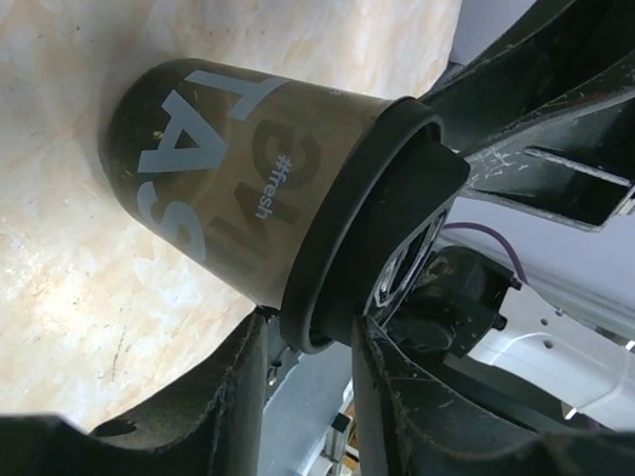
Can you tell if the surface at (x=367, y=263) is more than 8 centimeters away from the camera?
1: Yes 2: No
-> 1
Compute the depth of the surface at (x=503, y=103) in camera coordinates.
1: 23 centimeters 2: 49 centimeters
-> 1
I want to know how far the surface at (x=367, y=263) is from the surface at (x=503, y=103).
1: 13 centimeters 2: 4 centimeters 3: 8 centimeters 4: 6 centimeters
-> 1
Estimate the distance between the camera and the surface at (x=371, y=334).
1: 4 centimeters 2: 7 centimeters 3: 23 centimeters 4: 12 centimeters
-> 4
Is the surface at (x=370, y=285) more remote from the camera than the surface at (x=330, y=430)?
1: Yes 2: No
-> 2
